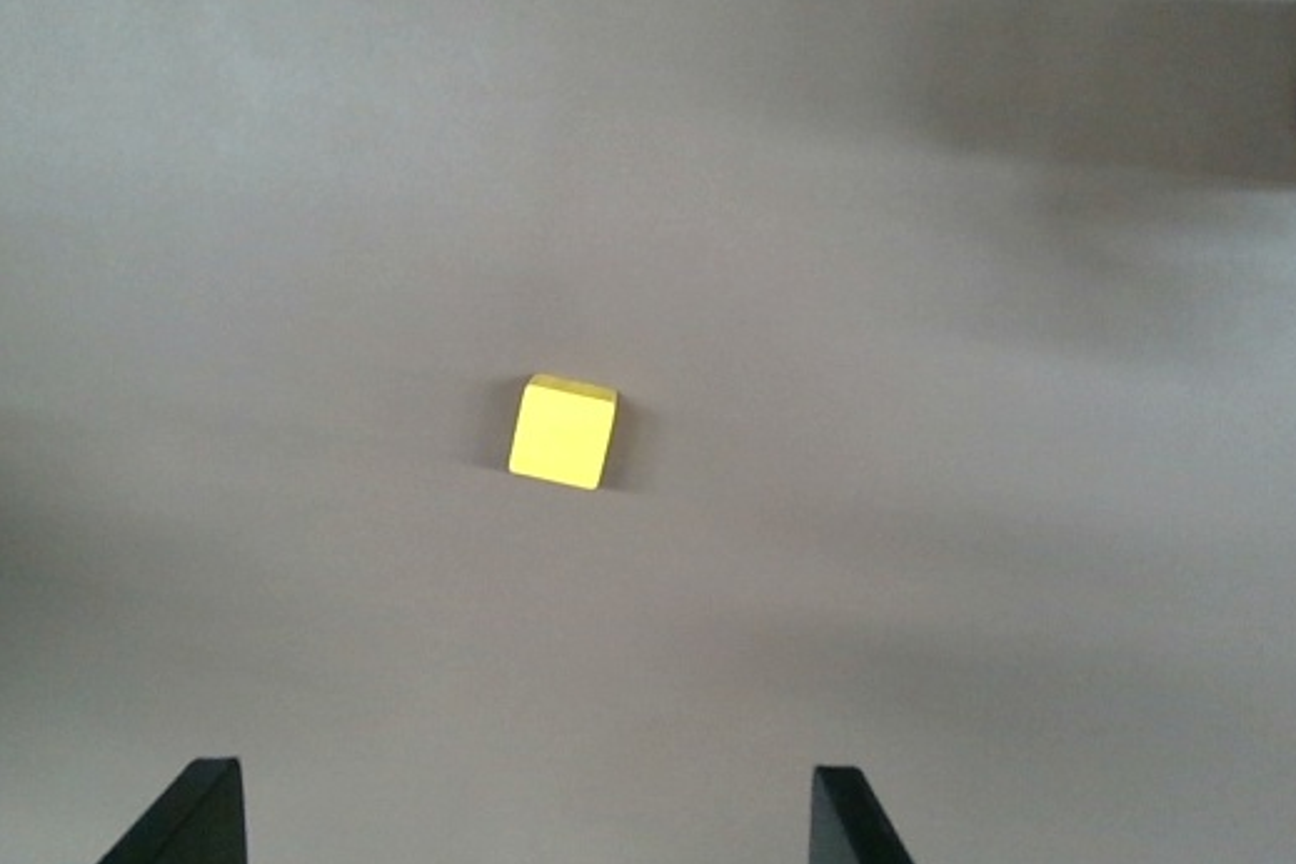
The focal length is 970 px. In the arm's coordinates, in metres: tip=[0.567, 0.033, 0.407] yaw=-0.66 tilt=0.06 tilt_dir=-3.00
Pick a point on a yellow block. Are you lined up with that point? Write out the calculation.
Yellow block: pixel (570, 415)
Spot straight below the gripper: (603, 442)
Offset right in the image ≈ -0.017 m
Offset up in the image ≈ 0.014 m
Image right, in the arm's axes = (cos(yaw), sin(yaw)) = (cos(-0.66), sin(-0.66)) = (0.790, -0.613)
Image up, in the arm's axes = (-sin(yaw), cos(yaw)) = (0.613, 0.790)
Move = offset right × image right + offset up × image up = -0.017 × (0.790, -0.613) + 0.014 × (0.613, 0.790) = (-0.005, 0.021) m
Target = tip + move = (0.567, 0.033) + (-0.005, 0.021) = (0.562, 0.054) m
Length of the move = √((-0.005)² + 0.021²) = 0.022 m
Lined up (within 0.02 m)? 0.022 ≥ 0.02, so no
